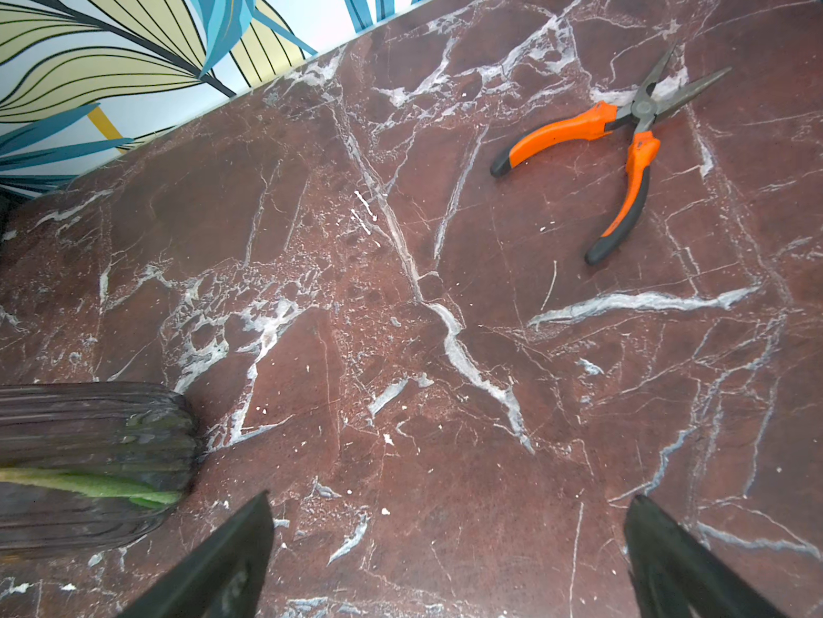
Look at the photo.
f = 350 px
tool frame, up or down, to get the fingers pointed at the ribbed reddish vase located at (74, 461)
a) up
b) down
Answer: b
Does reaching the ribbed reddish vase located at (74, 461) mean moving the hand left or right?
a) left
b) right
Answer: a
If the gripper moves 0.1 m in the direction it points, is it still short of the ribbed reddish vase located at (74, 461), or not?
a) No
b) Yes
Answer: a
